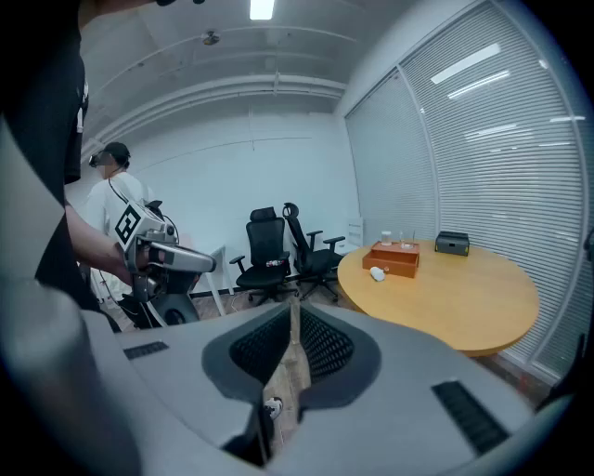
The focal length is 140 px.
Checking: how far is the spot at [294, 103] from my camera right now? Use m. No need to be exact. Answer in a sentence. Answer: The range from the camera to the spot at [294, 103] is 1.82 m.
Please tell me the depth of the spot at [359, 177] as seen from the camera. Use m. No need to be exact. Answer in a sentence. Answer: Relative to the camera, the spot at [359, 177] sits at a depth of 1.80 m.
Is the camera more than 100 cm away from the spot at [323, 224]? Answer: Yep.
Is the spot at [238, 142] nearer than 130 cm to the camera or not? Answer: Nope.
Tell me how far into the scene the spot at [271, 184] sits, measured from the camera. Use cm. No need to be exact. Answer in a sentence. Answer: From the lens, the spot at [271, 184] is about 188 cm away.
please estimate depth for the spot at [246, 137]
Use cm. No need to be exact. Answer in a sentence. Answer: The estimated depth of the spot at [246, 137] from the camera is 173 cm.
